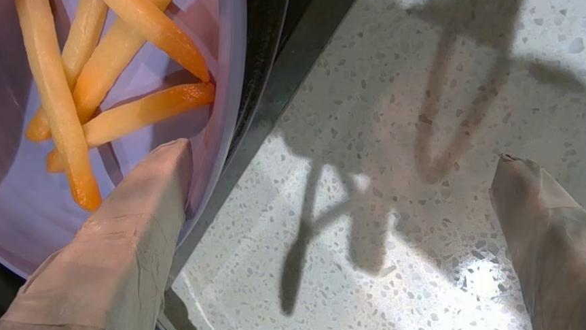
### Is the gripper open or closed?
The gripper is open, with a wide gap between its two fingers.

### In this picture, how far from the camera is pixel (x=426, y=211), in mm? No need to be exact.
Looks like 188 millimeters.

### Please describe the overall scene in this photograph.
A purple container holding orange-yellow sticks that resemble French fries is partly visible at the upper left, beside a dark edge. To its right is a pale speckled surface marked by dark shadows and a bright reflection. Two wrapped gripper fingers extend into view from the lower left and the right.

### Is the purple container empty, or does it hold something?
The purple container holds several orange-yellow sticks that resemble French fries.

